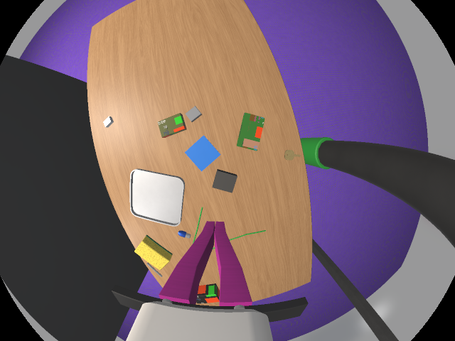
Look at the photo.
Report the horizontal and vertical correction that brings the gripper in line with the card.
right: 70 mm and up: 115 mm
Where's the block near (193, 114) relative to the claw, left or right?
left
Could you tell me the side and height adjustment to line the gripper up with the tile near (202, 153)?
left: 45 mm and up: 63 mm
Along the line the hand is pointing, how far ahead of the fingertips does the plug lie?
218 mm
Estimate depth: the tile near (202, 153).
368 mm
